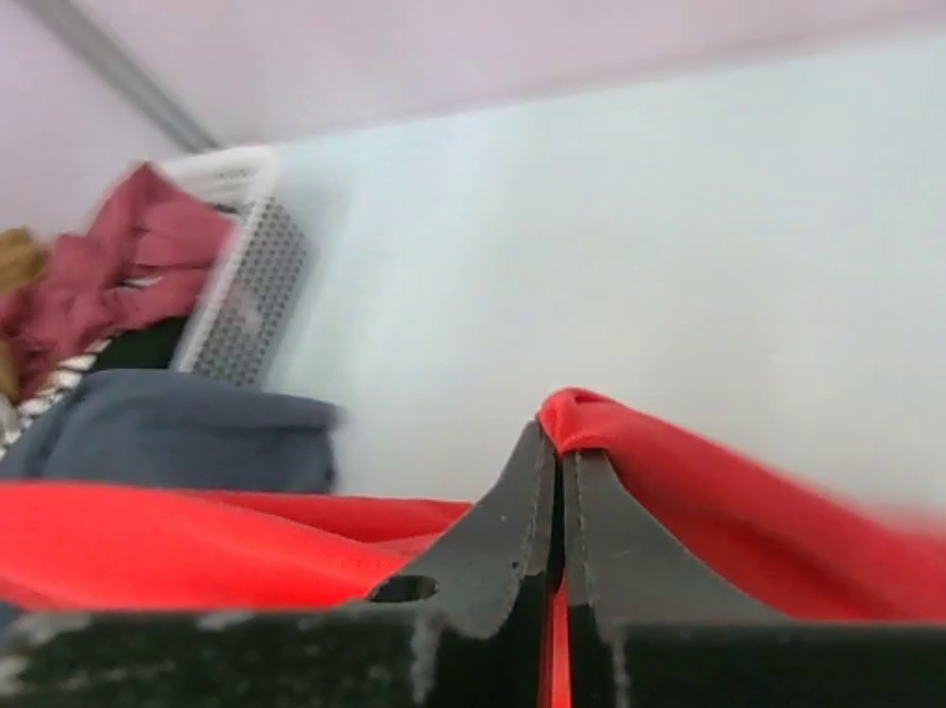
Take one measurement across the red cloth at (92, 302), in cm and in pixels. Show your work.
True size: about 22.4 cm
Endpoints: (16, 370), (204, 203)
Size in pixels = sqrt((204 - 16)^2 + (370 - 203)^2) = 251 px
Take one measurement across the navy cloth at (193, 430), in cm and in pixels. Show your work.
True size: about 22.4 cm
Endpoints: (34, 423), (327, 436)
Size in pixels = sqrt((327 - 34)^2 + (436 - 423)^2) = 293 px
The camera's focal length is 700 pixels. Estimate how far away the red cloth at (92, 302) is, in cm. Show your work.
Distance = focal length * true size / size in pixels = 700 * 22.4 / 251 = 62.5 cm
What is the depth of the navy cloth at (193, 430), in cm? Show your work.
Distance = focal length * true size / size in pixels = 700 * 22.4 / 293 = 53.5 cm
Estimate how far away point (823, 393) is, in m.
0.451
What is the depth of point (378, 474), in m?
0.558
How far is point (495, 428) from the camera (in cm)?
53.5
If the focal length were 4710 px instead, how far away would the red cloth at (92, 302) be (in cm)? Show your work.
Distance = focal length * true size / size in pixels = 4710 * 22.4 / 251 = 420.3 cm
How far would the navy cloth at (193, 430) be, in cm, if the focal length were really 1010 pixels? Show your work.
Distance = focal length * true size / size in pixels = 1010 * 22.4 / 293 = 77.2 cm
